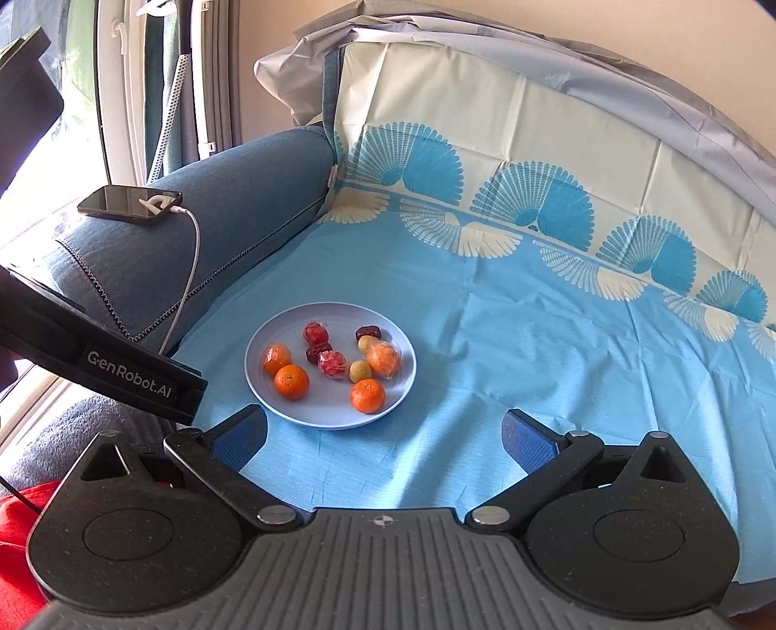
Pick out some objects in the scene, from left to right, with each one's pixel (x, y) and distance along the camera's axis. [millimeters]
- black smartphone: [118, 202], 369 mm
- orange fruit: [276, 356], 389 mm
- orange fruit: [291, 381], 371 mm
- dark red date: [312, 354], 423 mm
- red wrapped candy: [314, 333], 437 mm
- white round plate: [326, 405], 381 mm
- red wrapped candy: [332, 364], 401 mm
- orange fruit: [367, 396], 371 mm
- orange fruit: [383, 360], 407 mm

